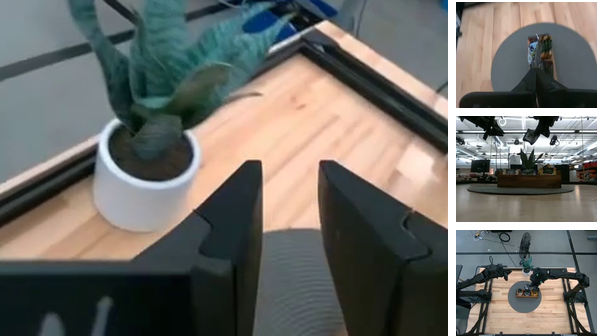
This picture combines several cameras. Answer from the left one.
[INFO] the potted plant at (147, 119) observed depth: 33.6 centimeters
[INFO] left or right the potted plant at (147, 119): left
